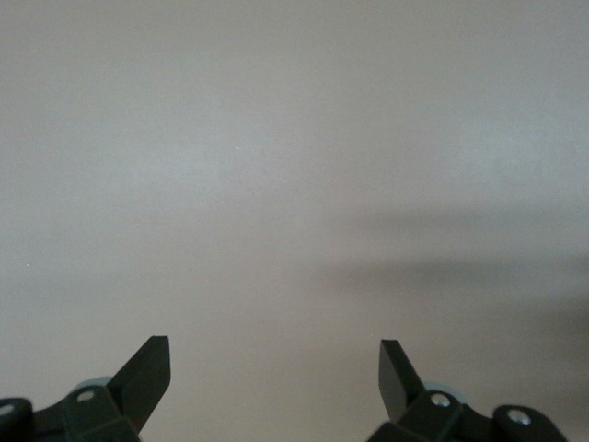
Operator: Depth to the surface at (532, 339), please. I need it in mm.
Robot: 535
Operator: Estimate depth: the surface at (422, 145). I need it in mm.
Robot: 519
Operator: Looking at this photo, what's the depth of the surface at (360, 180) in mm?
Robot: 528
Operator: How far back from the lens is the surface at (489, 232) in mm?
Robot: 525
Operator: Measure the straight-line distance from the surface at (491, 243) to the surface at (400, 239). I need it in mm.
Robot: 135
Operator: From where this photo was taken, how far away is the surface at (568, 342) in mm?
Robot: 533
